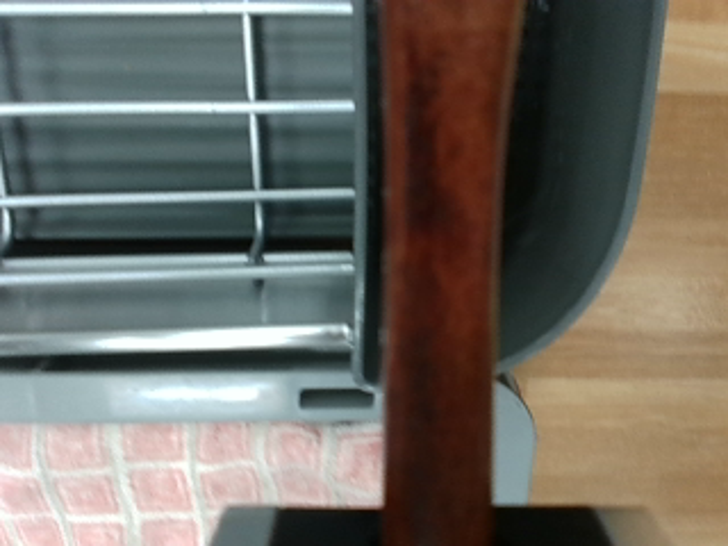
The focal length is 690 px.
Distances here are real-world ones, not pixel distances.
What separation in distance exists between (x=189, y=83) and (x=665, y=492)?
0.30 meters

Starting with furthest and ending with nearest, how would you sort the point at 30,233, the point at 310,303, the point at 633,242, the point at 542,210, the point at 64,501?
the point at 633,242 → the point at 30,233 → the point at 64,501 → the point at 310,303 → the point at 542,210

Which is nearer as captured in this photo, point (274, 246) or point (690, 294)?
point (274, 246)

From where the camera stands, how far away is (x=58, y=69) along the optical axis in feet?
0.78

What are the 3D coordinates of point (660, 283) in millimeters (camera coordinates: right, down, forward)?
(128, 5, 314)

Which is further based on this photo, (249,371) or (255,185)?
(255,185)

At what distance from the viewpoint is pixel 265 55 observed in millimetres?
236

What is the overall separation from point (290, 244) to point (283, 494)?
0.09 meters

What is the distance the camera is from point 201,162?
0.25 metres

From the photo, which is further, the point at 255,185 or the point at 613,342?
the point at 613,342

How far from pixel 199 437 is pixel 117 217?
0.289 feet

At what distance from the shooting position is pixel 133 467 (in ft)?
0.71

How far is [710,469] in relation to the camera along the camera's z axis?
13.92 inches

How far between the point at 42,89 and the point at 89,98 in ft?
0.05

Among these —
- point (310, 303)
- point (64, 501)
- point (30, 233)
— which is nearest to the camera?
point (310, 303)

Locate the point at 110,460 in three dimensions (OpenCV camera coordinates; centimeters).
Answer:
(-8.1, 5.8, 21.5)

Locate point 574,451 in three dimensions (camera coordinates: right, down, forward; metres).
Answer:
(0.098, 0.088, 0.343)

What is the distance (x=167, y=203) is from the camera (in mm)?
249

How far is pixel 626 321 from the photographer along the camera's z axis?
31.9cm

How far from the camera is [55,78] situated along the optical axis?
0.24 m

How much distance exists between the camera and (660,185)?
0.30 m

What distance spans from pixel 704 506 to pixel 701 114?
20.3 centimetres

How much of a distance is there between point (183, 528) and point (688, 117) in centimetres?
24.9
